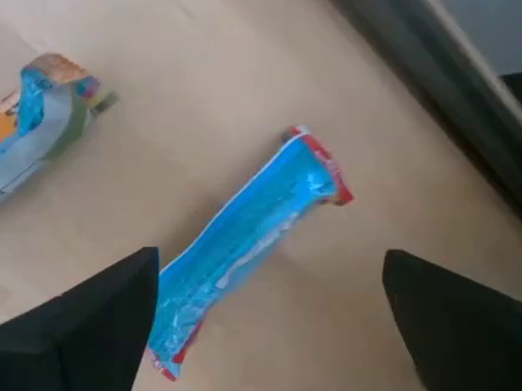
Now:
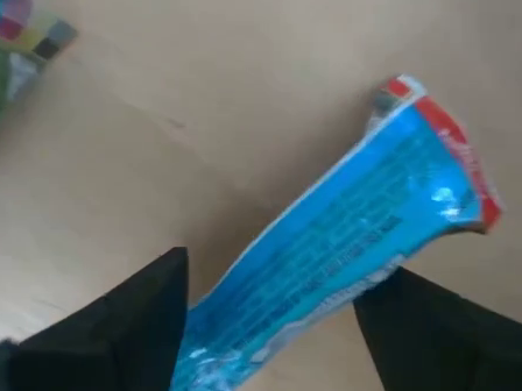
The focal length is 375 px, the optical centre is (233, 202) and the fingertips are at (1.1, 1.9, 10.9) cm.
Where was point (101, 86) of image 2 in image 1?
[130, 128]
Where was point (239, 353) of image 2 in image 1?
[209, 279]
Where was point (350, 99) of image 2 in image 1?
[268, 136]
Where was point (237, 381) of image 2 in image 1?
[208, 301]
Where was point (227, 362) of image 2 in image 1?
[202, 287]
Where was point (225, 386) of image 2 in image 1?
[200, 308]
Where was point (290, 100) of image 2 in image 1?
[235, 136]
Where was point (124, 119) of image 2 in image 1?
[141, 147]
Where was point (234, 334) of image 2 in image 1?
[206, 267]
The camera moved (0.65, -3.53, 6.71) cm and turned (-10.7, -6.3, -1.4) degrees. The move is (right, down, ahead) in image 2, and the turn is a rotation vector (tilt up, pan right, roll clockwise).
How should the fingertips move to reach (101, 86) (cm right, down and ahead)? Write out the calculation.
In image 1: (130, 128)
Lens distortion: small
With the camera's turn undone = (130, 128) rotated by (10.7, 6.3, 1.4) degrees = (172, 52)
Parallax in x = 172 - 101 = 71 px
Pixels from centre = 172 - 233 = -61 px
Depth = (focal length · move right - pixels from centre · move ahead) / parallax = (375 · 0.65 - (-61) · 6.71) / 71 = (243.75 - (-409.31)) / 71 = 653.06 / 71 = 9.2 cm
Right of the camera = (x - centre x) · depth / focal length = (101 - 233) · 9.2 / 375 = -3.2 cm
Down from the camera = (y - centre y) · depth / focal length = (86 - 202) · 9.2 / 375 = -2.8 cm
From the fingertips = (right, down, depth) - fingertips = (-3.2, -2.8, 9.2) - (1.1, 1.9, 10.9) = (-4.3, -4.7, -1.7) cm
Between the fingers? no
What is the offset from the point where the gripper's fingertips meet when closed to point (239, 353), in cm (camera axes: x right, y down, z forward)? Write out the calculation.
In image 1: (209, 279)
Lens distortion: small
With the camera's turn undone = (209, 279) rotated by (10.7, 6.3, 1.4) degrees = (249, 208)
Parallax in y = 208 - 353 = -145 px
Pixels from centre = 208 - 202 = 6 px
Depth = (focal length · move down - pixels from centre · move ahead) / parallax = (375 · (-3.53) - 6 · 6.71) / (-145) = (-1323.75 - 40.26) / (-145) = -1364.01 / (-145) = 9.4 cm
Right of the camera = (x - centre x) · depth / focal length = (239 - 233) · 9.4 / 375 = 0.2 cm
Down from the camera = (y - centre y) · depth / focal length = (353 - 202) · 9.4 / 375 = 3.8 cm
From the fingertips = (right, down, depth) - fingertips = (0.2, 3.8, 9.4) - (1.1, 1.9, 10.9) = (-0.9, 1.9, -1.5) cm
Between the fingers? maybe
